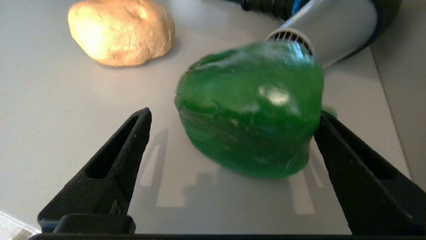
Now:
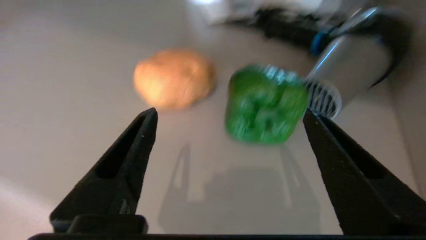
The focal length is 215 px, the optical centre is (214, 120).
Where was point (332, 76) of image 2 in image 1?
[308, 30]
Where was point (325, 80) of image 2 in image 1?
[300, 34]
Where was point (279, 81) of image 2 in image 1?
moved
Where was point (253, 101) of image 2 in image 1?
moved
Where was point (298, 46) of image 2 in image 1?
[277, 19]
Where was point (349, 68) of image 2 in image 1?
[329, 24]
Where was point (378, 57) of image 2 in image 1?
[361, 16]
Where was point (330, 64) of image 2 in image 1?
[306, 19]
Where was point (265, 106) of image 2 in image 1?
moved
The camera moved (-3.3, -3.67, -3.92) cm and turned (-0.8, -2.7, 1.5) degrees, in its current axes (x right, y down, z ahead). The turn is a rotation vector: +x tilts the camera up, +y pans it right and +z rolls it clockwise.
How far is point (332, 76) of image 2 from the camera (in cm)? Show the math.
Match in image 1: (308, 30)
Lens distortion: small
Without the rotation = (308, 30) rotated by (0.8, 2.7, -1.5) degrees = (318, 22)
Parallax in y = 22 − 76 = -54 px
Pixels from centre = 22 − 120 = -98 px
Depth = (focal length × move down − pixels from centre × move ahead) ÷ parallax = (215 × (-3.67) − (-98) × (-3.92)) ÷ (-54) = (-789.05 − 384.16) ÷ (-54) = -1173.21 ÷ (-54) = 21.7 cm
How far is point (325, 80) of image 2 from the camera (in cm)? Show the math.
Match in image 1: (300, 34)
Lens distortion: small
Without the rotation = (300, 34) rotated by (0.8, 2.7, -1.5) degrees = (310, 26)
Parallax in y = 26 − 80 = -54 px
Pixels from centre = 26 − 120 = -94 px
Depth = (focal length × move down − pixels from centre × move ahead) ÷ parallax = (215 × (-3.67) − (-94) × (-3.92)) ÷ (-54) = (-789.05 − 368.48) ÷ (-54) = -1157.53 ÷ (-54) = 21.4 cm
